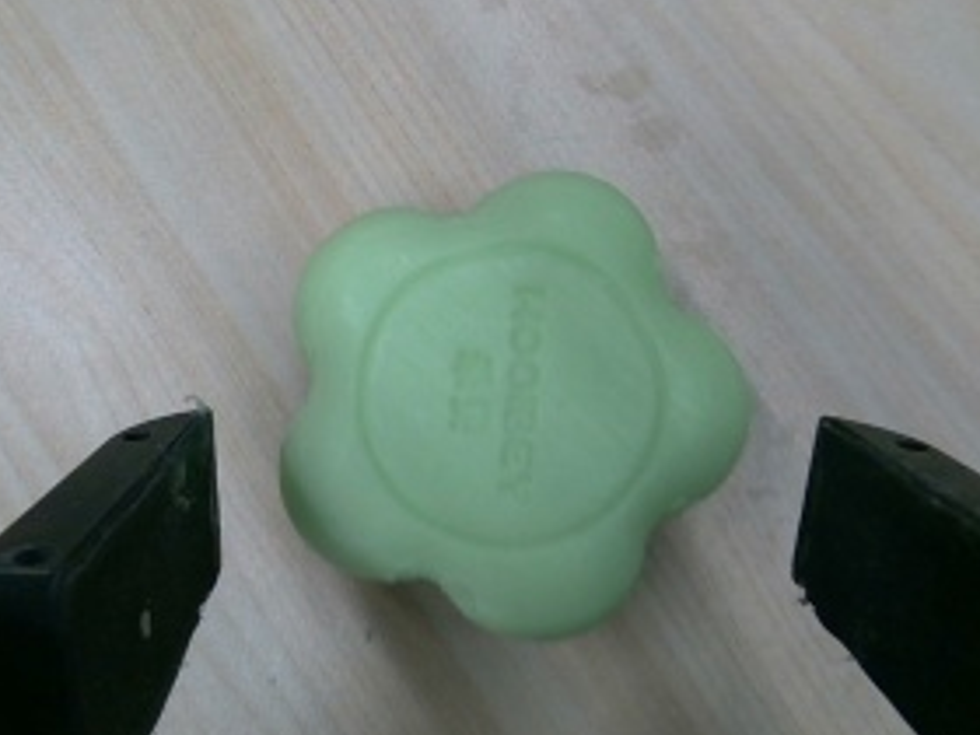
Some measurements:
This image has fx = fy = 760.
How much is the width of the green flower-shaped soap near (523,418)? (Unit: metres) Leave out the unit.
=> 0.058
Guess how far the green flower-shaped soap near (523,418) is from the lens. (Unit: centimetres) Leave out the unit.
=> 9.7
